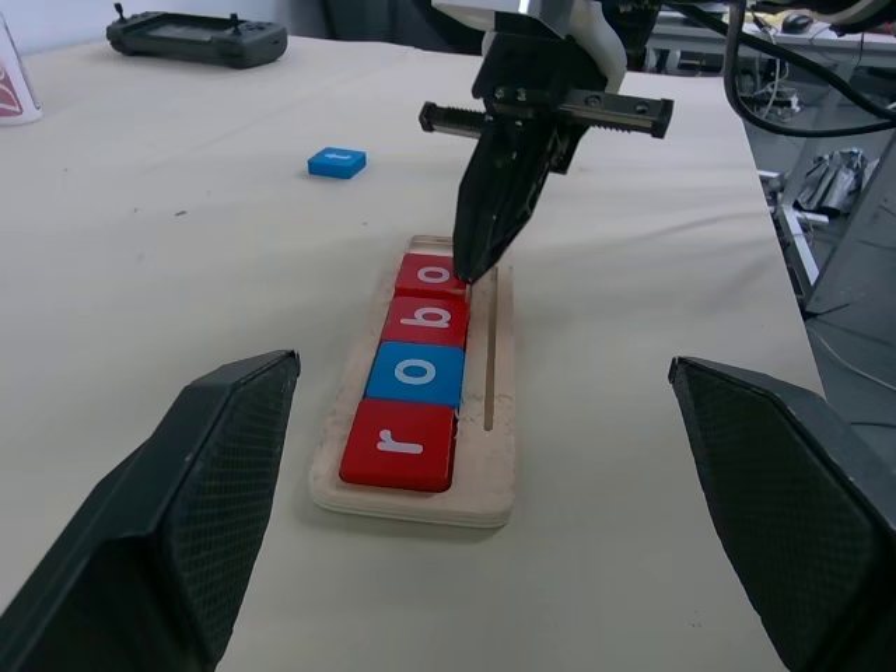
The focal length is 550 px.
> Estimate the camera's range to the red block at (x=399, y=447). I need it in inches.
I'd say 6.8 in.
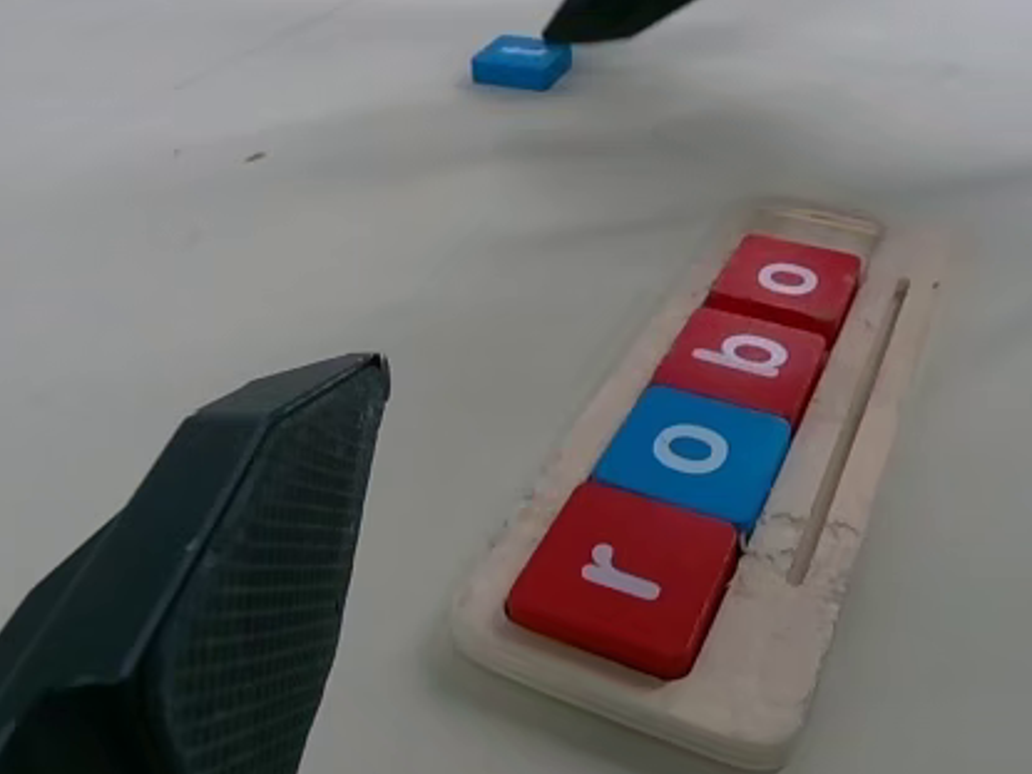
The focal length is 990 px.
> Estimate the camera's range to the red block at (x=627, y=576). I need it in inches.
I'd say 6.9 in.
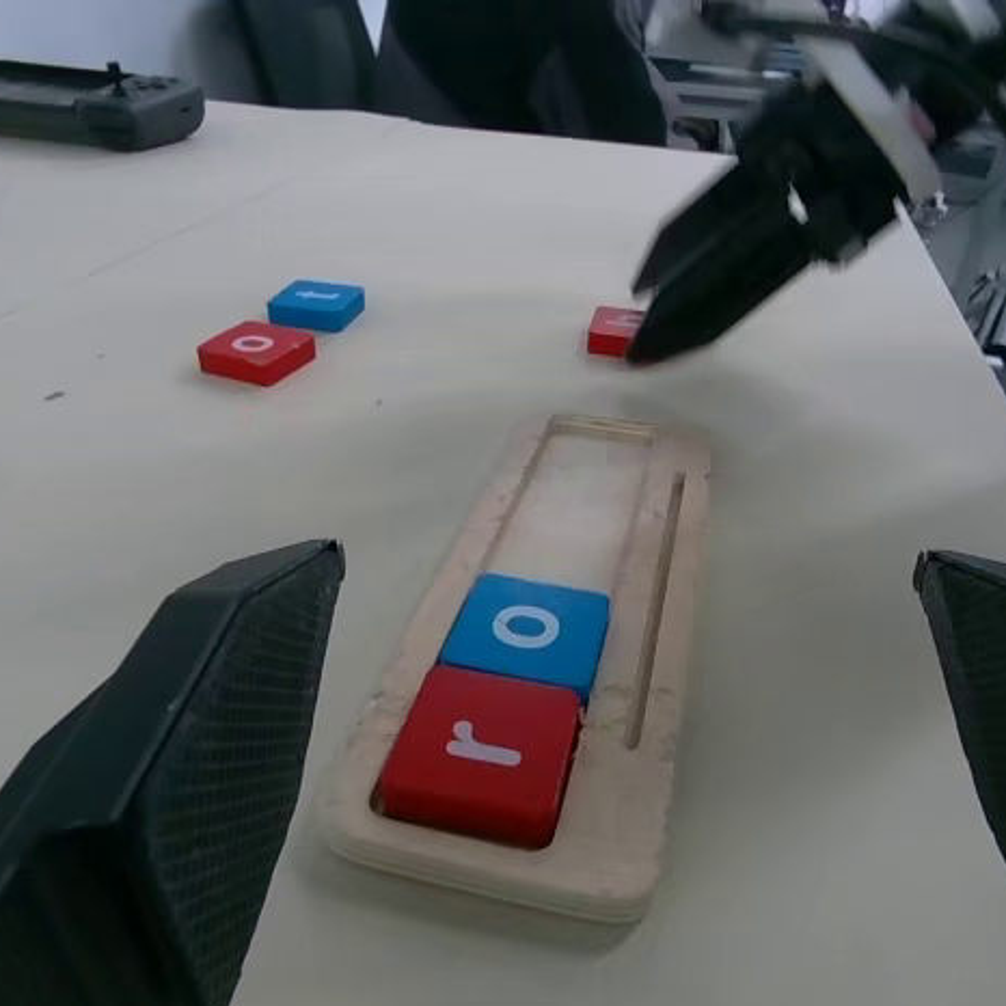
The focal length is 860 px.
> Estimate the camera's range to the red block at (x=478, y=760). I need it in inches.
I'd say 6.1 in.
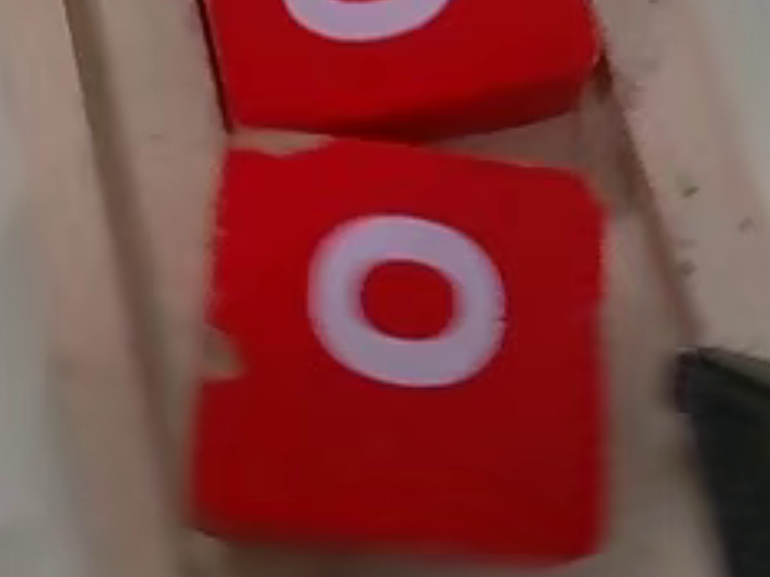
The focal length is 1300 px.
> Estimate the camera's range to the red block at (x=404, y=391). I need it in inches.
I'd say 3.7 in.
